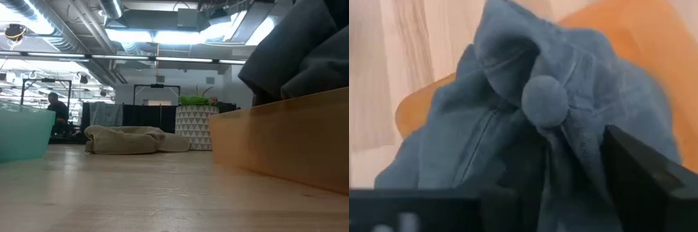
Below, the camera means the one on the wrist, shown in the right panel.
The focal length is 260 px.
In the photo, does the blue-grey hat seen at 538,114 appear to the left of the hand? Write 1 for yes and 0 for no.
1
